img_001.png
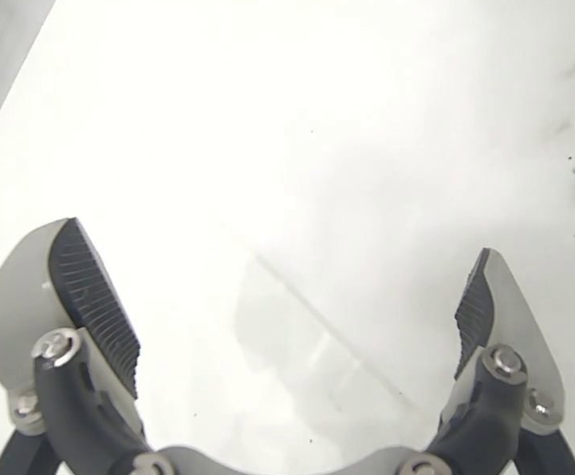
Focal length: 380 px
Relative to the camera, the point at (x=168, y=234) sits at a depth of 20.8 centimetres.
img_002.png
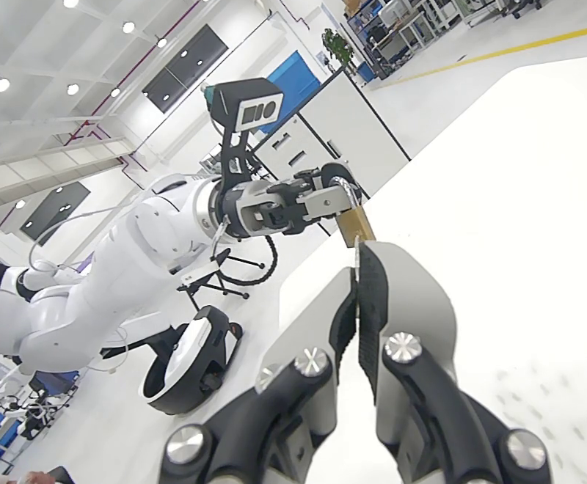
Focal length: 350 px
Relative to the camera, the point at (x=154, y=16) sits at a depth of 612.0 centimetres.
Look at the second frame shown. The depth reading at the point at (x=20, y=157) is 613.0 centimetres.
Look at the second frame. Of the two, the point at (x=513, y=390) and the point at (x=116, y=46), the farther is the point at (x=116, y=46).
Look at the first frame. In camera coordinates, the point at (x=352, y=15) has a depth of 16.7 centimetres.
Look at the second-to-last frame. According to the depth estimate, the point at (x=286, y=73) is 18.1 centimetres from the camera.
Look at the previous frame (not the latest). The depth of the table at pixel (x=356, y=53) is 16.5 centimetres.
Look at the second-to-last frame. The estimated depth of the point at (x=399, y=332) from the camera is 14.8 centimetres.
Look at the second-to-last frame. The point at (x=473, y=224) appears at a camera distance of 13.8 centimetres.
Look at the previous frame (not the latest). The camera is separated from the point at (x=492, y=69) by 13.8 centimetres.
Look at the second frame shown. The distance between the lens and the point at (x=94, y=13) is 503.4 centimetres.
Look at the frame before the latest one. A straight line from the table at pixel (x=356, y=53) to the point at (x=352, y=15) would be 1.9 centimetres long.
